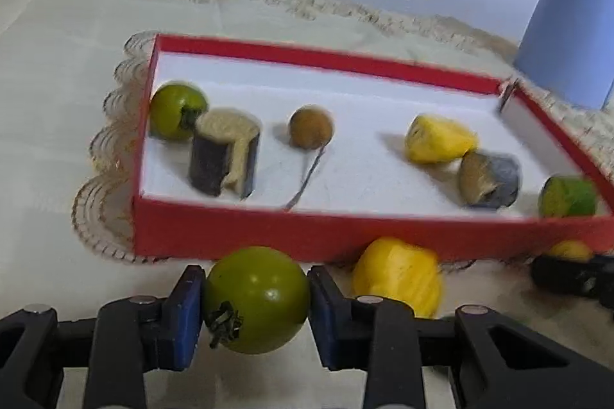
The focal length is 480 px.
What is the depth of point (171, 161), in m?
0.26
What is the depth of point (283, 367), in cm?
16.8
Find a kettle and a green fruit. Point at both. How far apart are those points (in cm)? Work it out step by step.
Kettle: at (575, 47), depth ≈ 50.5 cm
Green fruit: at (254, 292), depth ≈ 12.8 cm
Offset in the image plane ≈ 45.1 cm
Depth offset = 50.5 - 12.8 = 37.7 cm
Distance = sqrt(offset in the image plane^2 + depth offset^2) = sqrt(45.1^2 + 37.7^2) = 58.8 cm
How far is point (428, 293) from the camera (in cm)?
19.1
